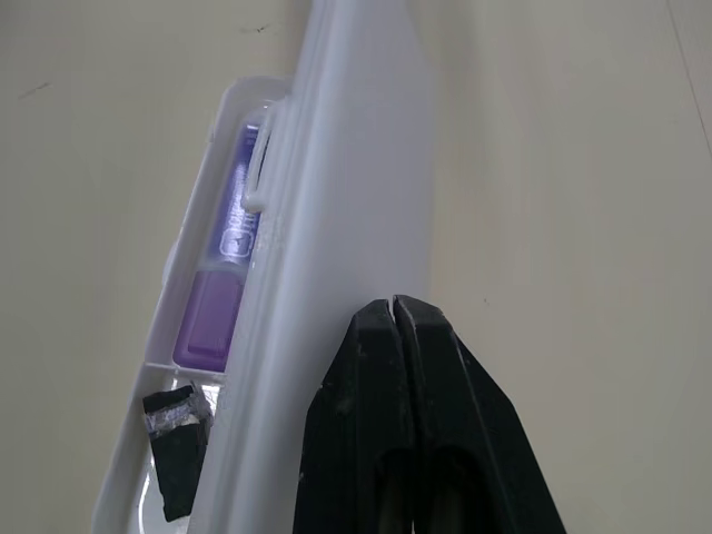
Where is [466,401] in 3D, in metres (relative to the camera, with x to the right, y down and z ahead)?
(0.017, 0.019, 0.063)

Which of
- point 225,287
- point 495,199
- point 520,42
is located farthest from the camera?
point 520,42

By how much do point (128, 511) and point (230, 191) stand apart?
0.387 ft

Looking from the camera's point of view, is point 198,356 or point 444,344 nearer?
point 444,344

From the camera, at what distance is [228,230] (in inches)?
6.72

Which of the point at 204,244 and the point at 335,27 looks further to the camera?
the point at 204,244

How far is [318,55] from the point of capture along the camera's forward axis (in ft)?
0.342

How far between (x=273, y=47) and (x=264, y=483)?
0.221m

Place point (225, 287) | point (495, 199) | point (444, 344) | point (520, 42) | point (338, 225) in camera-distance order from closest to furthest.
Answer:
1. point (444, 344)
2. point (338, 225)
3. point (225, 287)
4. point (495, 199)
5. point (520, 42)

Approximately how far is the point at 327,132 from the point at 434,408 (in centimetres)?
6.5

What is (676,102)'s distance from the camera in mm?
253

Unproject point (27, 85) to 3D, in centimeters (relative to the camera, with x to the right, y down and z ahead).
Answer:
(-15.3, -8.7, 20.5)

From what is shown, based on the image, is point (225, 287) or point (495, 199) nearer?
point (225, 287)

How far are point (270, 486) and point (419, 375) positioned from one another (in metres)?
0.030

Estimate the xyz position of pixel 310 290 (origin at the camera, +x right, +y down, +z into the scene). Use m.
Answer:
(-0.008, 0.004, 0.085)

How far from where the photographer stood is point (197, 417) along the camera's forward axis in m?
0.145

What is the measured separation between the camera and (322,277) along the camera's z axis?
0.088 metres

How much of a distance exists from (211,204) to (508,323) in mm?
134

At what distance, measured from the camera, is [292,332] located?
0.079 metres

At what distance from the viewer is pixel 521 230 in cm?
20.6

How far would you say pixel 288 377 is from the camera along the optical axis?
0.250 feet

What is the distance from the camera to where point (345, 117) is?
4.10 inches

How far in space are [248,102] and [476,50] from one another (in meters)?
0.134
